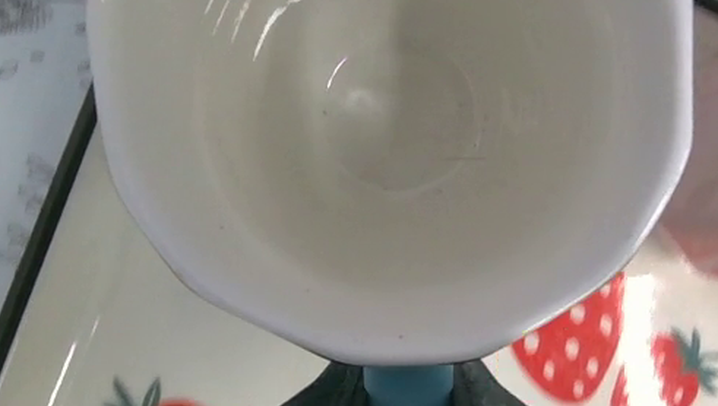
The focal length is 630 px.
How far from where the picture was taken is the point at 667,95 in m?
0.089

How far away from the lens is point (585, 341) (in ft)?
0.680

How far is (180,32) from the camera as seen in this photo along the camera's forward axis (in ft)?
0.348

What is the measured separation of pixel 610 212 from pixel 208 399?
0.475 ft

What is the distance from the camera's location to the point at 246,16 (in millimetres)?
114

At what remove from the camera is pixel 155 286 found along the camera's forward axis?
0.193m

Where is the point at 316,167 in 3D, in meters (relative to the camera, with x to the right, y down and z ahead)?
(-0.008, -0.007, 0.123)

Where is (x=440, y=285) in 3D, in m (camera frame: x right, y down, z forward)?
(0.013, 0.014, 0.102)

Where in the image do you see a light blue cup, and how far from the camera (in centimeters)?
[389,114], 12.5 centimeters

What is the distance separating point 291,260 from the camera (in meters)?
0.107

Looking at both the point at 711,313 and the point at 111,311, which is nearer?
the point at 111,311

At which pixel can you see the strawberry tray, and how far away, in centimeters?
(223, 362), 19.4 centimeters

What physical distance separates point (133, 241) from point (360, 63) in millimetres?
102

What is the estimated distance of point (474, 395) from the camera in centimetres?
10.0

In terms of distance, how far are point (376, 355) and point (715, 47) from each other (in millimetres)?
181

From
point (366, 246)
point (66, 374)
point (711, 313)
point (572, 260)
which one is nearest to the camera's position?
point (572, 260)

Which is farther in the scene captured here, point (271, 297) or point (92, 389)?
point (92, 389)

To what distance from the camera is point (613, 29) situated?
9.5 cm
